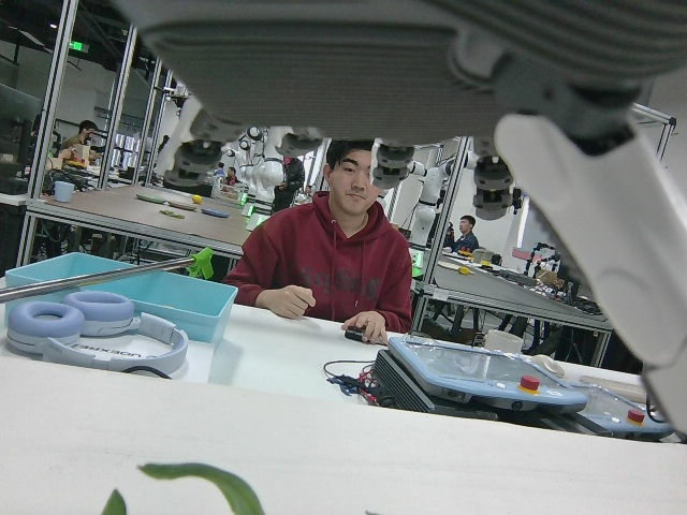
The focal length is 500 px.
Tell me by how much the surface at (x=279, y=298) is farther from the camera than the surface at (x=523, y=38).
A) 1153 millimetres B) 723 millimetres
A)
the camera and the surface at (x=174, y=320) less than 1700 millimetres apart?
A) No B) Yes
B)
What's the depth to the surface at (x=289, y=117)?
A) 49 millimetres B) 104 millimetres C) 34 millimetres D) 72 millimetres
B)
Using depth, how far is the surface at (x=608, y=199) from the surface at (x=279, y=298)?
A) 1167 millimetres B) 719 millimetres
A)
